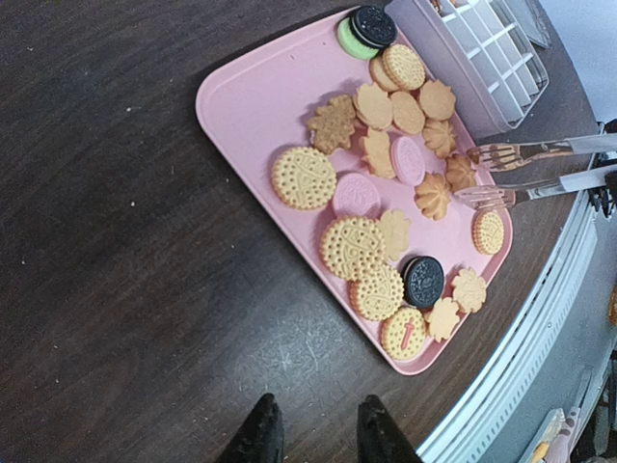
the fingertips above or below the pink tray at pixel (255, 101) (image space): below
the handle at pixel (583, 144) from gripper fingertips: 27.2 cm
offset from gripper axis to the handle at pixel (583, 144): 21.4 cm to the right, 7.9 cm up
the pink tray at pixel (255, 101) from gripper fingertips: 21.0 cm
